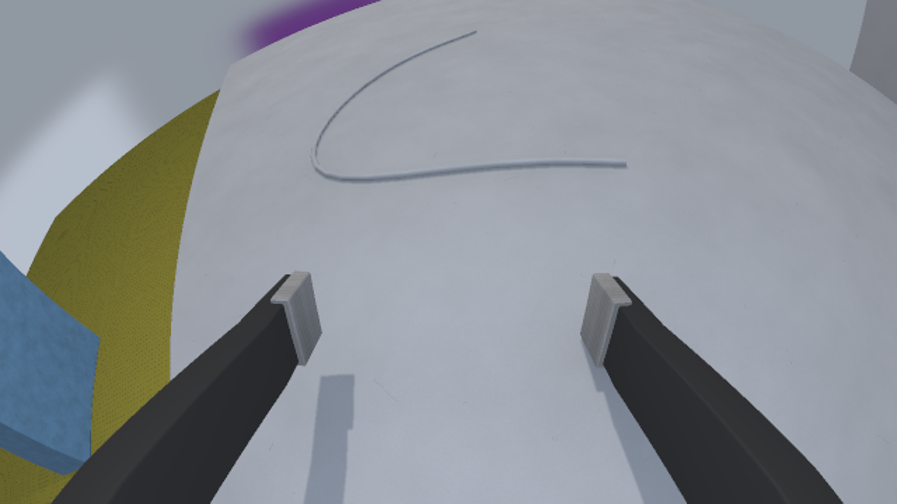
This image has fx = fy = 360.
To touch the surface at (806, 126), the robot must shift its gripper 0.29 meters right, 0.09 meters up and 0.10 meters forward.
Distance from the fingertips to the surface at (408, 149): 0.13 meters.
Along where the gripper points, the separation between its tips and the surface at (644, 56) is 0.21 meters.
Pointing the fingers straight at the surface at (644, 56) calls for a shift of 0.18 meters right and 0.12 meters up.
